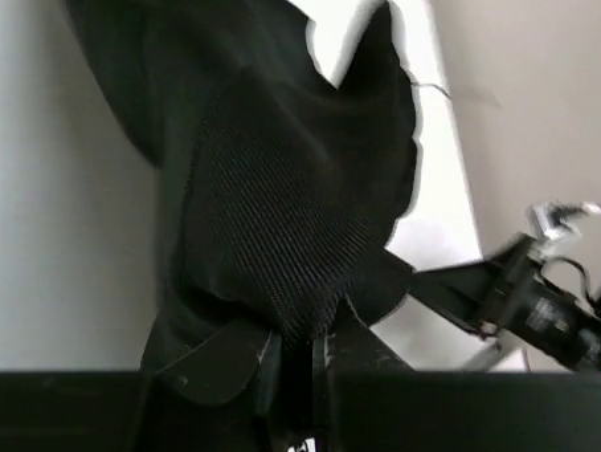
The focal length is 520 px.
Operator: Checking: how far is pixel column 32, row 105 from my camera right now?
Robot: 37.5 centimetres
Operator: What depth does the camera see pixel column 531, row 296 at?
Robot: 44.9 centimetres
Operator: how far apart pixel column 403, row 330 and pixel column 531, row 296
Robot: 20.4 centimetres
